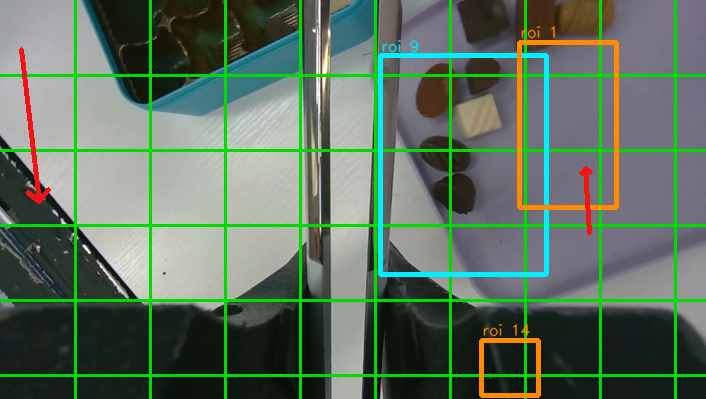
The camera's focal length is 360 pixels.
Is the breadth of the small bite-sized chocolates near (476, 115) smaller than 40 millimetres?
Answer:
yes
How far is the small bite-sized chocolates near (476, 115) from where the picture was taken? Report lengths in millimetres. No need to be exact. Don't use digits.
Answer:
two hundred thirty-eight millimetres
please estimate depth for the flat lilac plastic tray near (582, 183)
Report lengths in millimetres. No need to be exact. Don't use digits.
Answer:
two hundred forty-five millimetres
